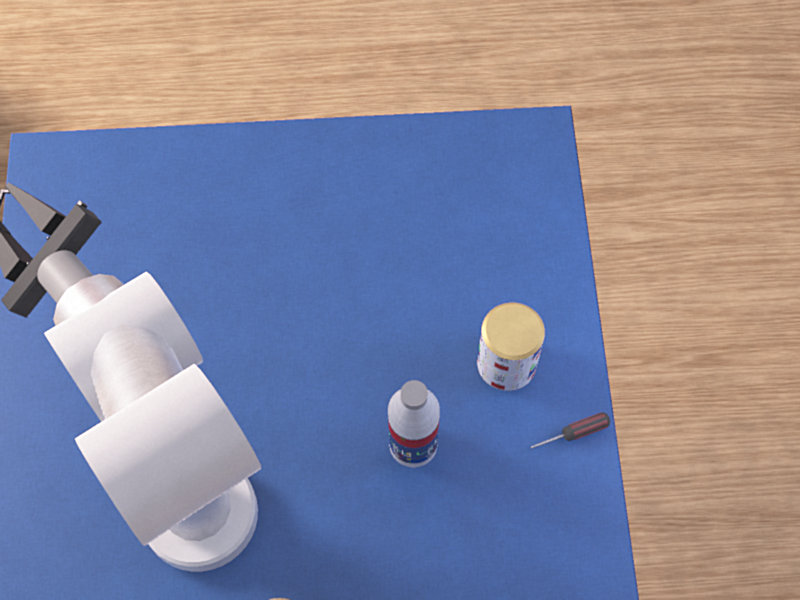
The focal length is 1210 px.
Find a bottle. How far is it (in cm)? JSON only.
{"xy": [413, 424], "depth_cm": 134.9}
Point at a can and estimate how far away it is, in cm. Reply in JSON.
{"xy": [510, 346], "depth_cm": 141.9}
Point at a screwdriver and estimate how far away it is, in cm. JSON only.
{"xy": [582, 428], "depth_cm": 147.2}
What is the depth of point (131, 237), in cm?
160.7
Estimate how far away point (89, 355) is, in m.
1.120
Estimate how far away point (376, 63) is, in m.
2.806
